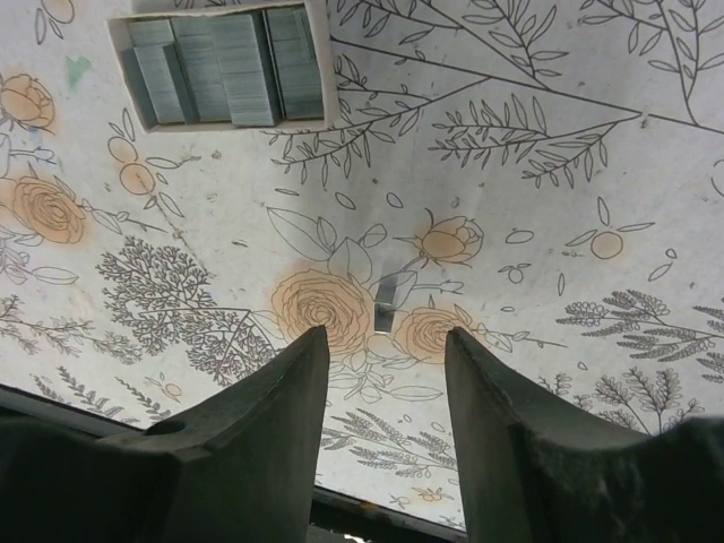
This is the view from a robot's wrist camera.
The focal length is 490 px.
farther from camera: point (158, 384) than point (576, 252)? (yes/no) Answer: yes
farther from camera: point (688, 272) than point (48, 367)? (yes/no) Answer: no
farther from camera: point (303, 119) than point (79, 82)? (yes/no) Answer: no
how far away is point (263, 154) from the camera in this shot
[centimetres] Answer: 15.1
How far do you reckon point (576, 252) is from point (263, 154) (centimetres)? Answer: 10.0
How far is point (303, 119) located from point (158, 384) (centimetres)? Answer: 15.0
